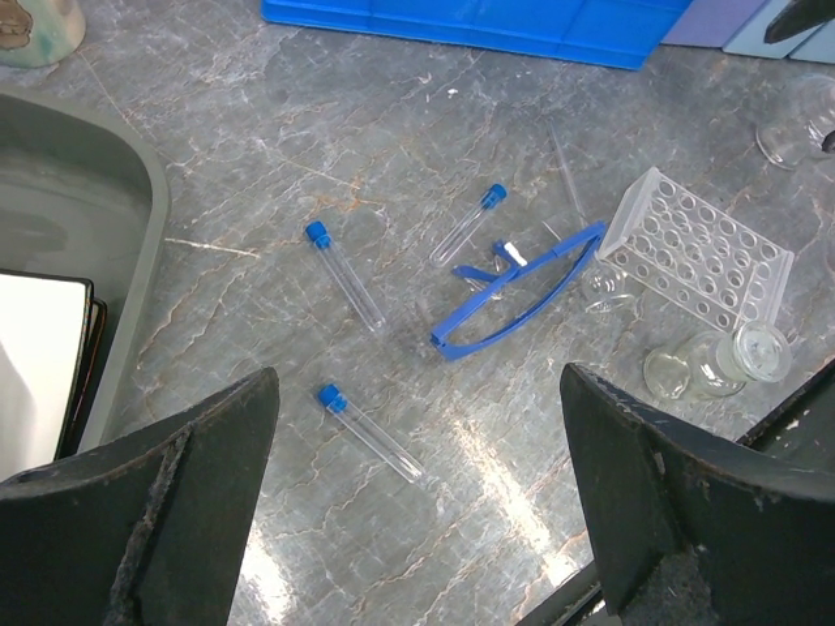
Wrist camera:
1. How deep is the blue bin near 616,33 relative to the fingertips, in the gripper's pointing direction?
0.363m.
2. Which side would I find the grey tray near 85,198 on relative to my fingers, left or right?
Left.
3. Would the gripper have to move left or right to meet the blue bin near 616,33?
Right.
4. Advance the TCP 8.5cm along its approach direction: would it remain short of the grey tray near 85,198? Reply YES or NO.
YES.
